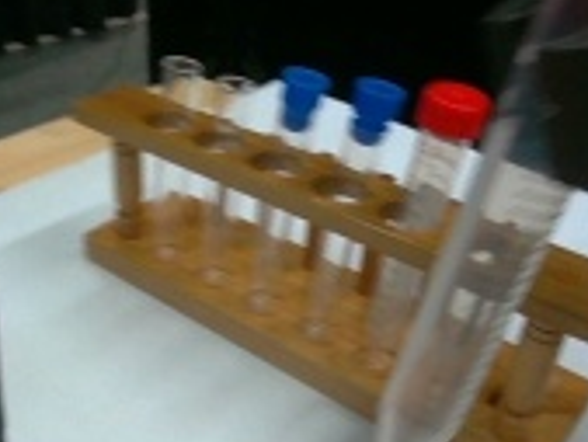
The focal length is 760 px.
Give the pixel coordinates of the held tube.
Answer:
(481,234)

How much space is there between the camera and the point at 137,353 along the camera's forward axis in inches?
12.91

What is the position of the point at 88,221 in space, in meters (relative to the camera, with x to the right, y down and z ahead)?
(-0.115, 0.000, 0.417)

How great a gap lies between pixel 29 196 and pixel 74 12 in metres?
2.254

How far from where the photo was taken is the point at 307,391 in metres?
0.315

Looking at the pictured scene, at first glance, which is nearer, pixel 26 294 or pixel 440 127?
pixel 440 127

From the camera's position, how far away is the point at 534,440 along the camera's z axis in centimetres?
28.2

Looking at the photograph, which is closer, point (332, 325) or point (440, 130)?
point (440, 130)

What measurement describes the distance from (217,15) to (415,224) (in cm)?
123.3

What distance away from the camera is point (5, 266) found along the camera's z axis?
0.375m

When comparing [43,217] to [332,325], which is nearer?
[332,325]

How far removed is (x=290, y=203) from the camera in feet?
0.946

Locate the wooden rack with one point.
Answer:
[551, 276]

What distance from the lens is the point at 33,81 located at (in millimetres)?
2221

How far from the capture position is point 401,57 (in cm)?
114.6

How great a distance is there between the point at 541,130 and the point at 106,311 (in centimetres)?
27.1

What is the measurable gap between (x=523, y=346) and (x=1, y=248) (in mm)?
267

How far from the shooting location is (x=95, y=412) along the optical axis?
0.294 metres

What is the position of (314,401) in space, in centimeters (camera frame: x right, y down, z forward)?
(0.8, 7.5, 31.0)
